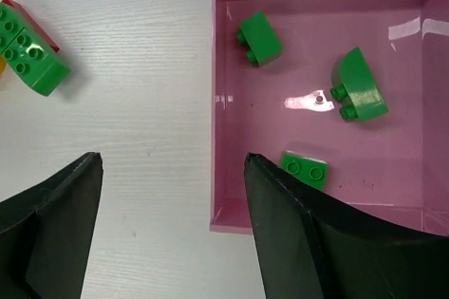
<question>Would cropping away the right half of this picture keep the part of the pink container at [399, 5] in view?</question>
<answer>no</answer>
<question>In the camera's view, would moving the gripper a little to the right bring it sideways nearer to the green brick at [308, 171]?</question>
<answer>yes</answer>
